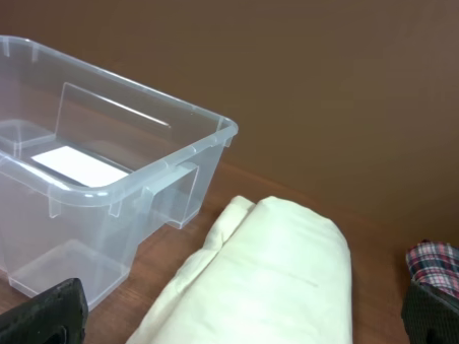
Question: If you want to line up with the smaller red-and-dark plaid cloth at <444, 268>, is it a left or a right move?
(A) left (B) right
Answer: B

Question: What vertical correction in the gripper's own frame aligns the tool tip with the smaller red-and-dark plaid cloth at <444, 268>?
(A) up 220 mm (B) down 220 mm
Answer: B

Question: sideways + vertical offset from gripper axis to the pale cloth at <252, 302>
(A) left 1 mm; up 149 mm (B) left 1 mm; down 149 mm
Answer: B

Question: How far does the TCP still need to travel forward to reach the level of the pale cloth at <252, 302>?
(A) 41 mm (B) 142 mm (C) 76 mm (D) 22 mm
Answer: B

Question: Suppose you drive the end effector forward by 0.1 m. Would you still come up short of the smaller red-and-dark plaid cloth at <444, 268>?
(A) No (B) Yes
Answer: B

